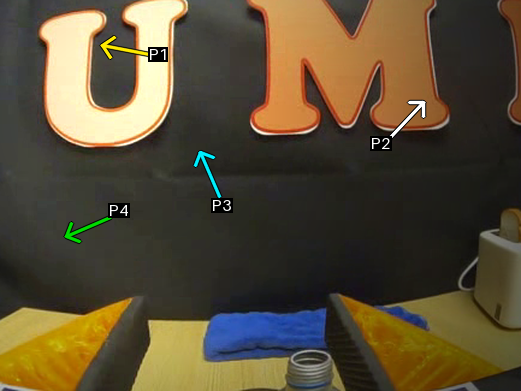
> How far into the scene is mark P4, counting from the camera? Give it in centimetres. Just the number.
67.6
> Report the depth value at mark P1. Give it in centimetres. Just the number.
66.7
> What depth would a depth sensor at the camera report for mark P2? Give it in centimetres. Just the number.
63.4
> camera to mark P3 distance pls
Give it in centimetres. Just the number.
65.8
